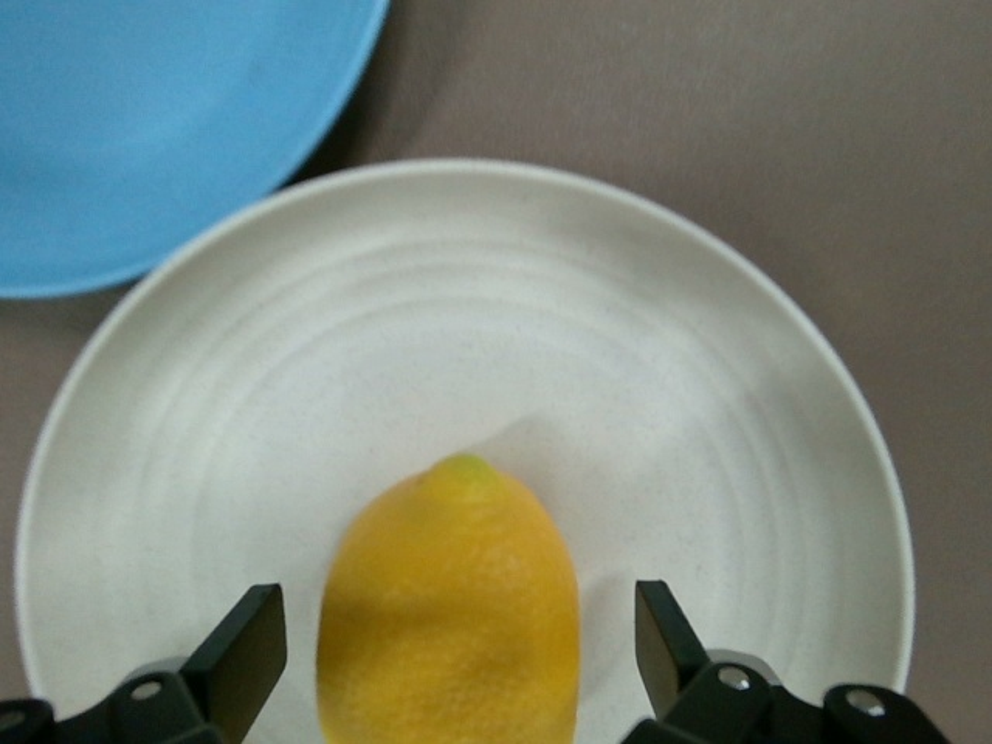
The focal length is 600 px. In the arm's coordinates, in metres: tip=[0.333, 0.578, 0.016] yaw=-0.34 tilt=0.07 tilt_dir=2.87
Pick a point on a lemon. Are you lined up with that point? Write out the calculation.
Lemon: at (450, 642)
Where the gripper would land: (460, 592)
Gap right in the image ≈ 0.002 m
Gap up in the image ≈ 0.005 m, after correcting for the viewing angle (in raw pixels, the point is below the landing spot)
Image right, in the arm's axes = (cos(yaw), sin(yaw)) = (cos(-0.34), sin(-0.34)) = (0.943, -0.333)
Image up, in the arm's axes = (-sin(yaw), cos(yaw)) = (0.333, 0.943)
Move = gap right · image right + gap up · image up = 0.002 · (0.943, -0.333) + 0.005 · (0.333, 0.943) = (0.004, 0.004) m
Goal = tip + move = (0.333, 0.578) + (0.004, 0.004) = (0.337, 0.582) m
Distance to move = √(0.004² + 0.004²) = 0.006 m
Lined up (within 0.02 m)? 0.006 < 0.02, so yes
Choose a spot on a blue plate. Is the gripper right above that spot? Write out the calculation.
Blue plate: at (157, 115)
Where the gripper would land: (460, 592)
Gap right in the image ≈ -0.079 m
Gap up in the image ≈ 0.129 m
Image right, in the arm's axes = (cos(yaw), sin(yaw)) = (cos(-0.34), sin(-0.34)) = (0.943, -0.333)
Image up, in the arm's axes = (-sin(yaw), cos(yaw)) = (0.333, 0.943)
Move = gap right · image right + gap up · image up = -0.079 · (0.943, -0.333) + 0.129 · (0.333, 0.943) = (-0.032, 0.148) m
Goal = tip + move = (0.333, 0.578) + (-0.032, 0.148) = (0.301, 0.726) m
Distance to move = √((-0.032)² + 0.148²) = 0.151 m
Lined up (within 0.02 m)? 0.151 ≥ 0.02, so no
